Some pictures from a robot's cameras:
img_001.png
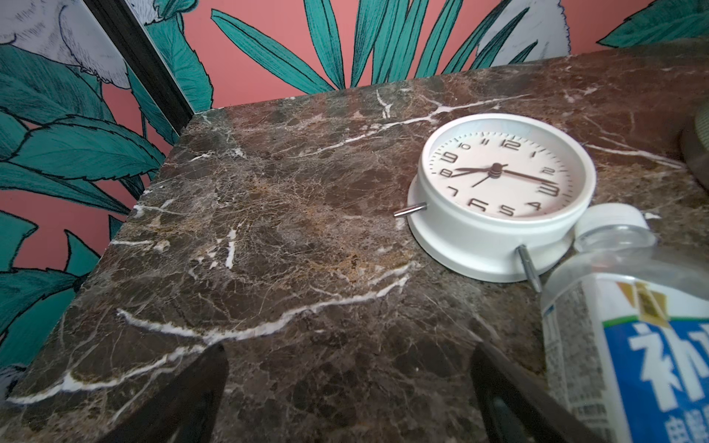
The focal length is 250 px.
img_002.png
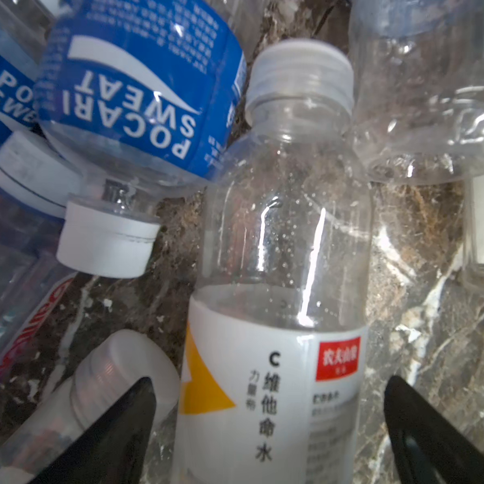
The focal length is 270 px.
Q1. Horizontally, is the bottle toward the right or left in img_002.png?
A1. left

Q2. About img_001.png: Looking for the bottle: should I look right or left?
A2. right

